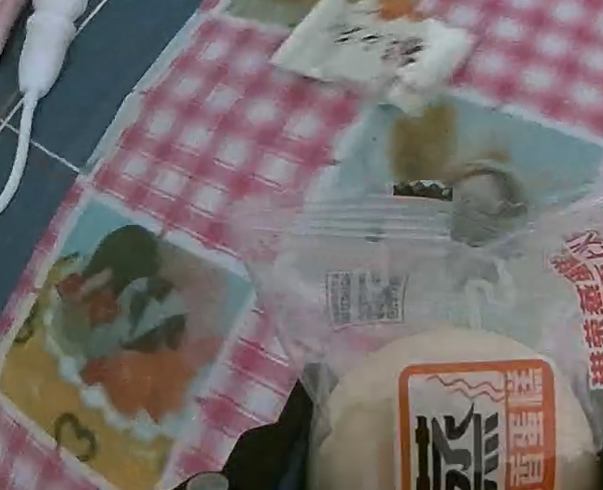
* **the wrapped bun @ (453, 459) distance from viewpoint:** 8.1 cm
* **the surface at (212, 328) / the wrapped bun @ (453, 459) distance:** 18.6 cm
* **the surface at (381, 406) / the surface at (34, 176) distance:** 30.0 cm
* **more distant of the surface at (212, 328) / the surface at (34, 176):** The surface at (34, 176)
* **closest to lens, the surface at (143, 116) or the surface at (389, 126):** The surface at (389, 126)
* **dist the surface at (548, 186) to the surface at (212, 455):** 19.1 cm
